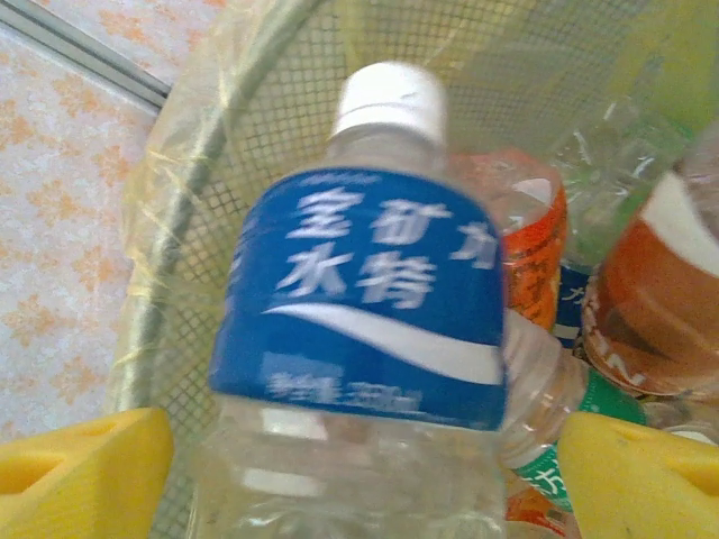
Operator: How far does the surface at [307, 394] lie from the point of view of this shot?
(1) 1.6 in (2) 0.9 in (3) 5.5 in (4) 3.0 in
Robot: 4
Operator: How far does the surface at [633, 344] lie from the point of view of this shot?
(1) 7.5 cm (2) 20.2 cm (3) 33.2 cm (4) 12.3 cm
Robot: 4
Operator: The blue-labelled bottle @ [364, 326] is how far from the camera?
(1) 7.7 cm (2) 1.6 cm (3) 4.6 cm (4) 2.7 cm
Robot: 1
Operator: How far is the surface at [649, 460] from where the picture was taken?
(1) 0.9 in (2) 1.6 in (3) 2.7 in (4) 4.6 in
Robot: 3
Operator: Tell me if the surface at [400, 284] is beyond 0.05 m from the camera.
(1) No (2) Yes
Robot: 2
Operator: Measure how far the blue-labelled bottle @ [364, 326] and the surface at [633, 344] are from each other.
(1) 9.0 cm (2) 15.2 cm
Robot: 1
